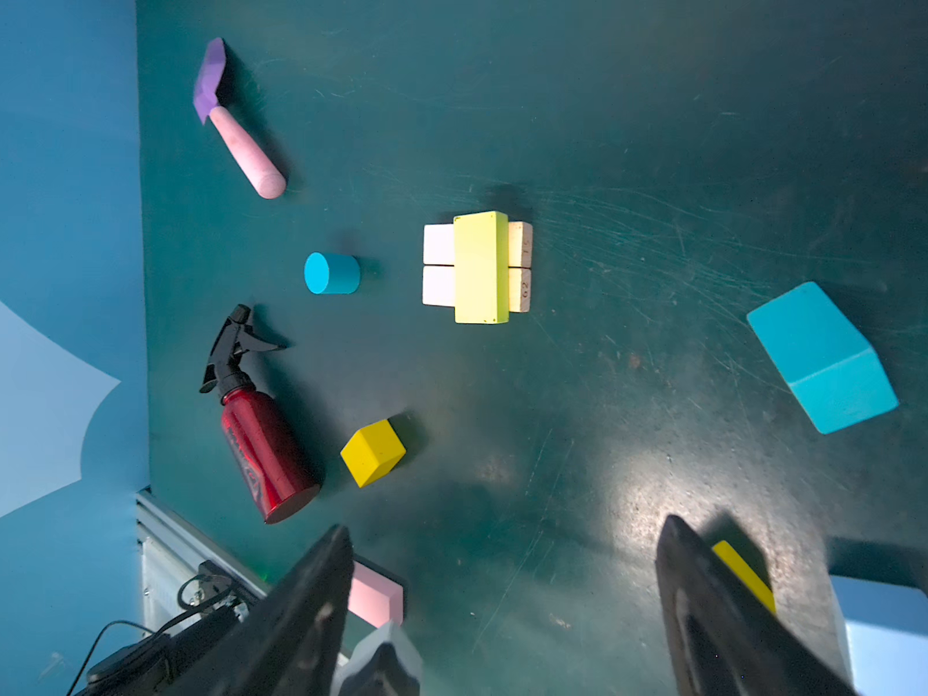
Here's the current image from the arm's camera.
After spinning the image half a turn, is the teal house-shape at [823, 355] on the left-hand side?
Yes
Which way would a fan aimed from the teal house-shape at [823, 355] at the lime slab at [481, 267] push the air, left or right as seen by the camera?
Left
